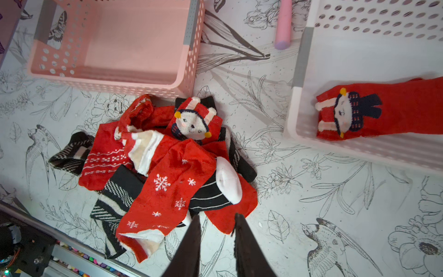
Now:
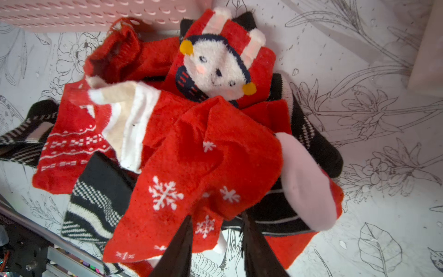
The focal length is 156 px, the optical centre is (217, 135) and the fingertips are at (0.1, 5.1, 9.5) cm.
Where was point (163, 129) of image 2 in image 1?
[163, 152]
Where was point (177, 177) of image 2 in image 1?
[168, 174]
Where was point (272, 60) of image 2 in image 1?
[220, 121]
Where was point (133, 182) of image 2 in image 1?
[143, 180]
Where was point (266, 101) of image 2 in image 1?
[216, 141]
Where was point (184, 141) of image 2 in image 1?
[173, 158]
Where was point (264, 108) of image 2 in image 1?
[214, 145]
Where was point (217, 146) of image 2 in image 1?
[188, 161]
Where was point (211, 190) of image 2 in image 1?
[183, 180]
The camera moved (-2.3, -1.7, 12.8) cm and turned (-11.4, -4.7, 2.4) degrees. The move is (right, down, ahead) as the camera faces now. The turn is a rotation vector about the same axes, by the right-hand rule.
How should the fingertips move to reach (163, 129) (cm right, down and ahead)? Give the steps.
Same point in image 1: (163, 152)
Lens distortion: small, but non-square pixels can throw off triangulation
Depth by eye ≈ 11.8 cm
Right of the camera = (x - centre x) * depth / focal length = (163 - 217) * 11.8 / 156 = -4.1 cm
Down from the camera = (y - centre y) * depth / focal length = (129 - 135) * 11.8 / 156 = -0.5 cm
From the fingertips = (right, down, depth) - fingertips = (-4.1, -0.5, 11.8) - (0.1, 5.1, 9.5) = (-4.2, -5.6, 2.3) cm
Would closing now pinch that exact spot? no
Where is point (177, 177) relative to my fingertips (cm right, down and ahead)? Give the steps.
Same point in image 1: (168, 174)
Lens distortion: small, but non-square pixels can throw off triangulation
Depth by eye ≈ 10.2 cm
Right of the camera = (x - centre x) * depth / focal length = (177 - 217) * 10.2 / 156 = -2.6 cm
Down from the camera = (y - centre y) * depth / focal length = (177 - 135) * 10.2 / 156 = 2.7 cm
From the fingertips = (right, down, depth) - fingertips = (-2.6, 2.7, 10.2) - (0.1, 5.1, 9.5) = (-2.7, -2.4, 0.7) cm
Would closing now pinch that exact spot? no
